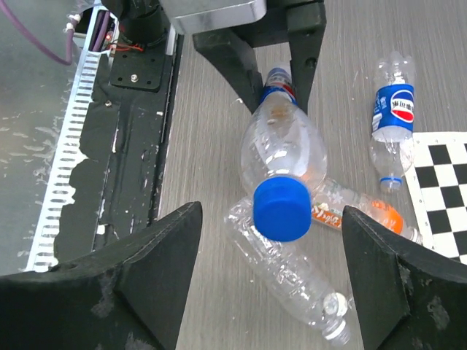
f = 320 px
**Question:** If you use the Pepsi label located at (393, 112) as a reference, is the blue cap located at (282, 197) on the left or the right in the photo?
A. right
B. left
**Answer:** B.

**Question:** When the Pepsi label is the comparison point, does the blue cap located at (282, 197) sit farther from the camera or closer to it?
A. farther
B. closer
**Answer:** B.

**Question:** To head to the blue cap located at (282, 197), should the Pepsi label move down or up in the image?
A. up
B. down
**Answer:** B.

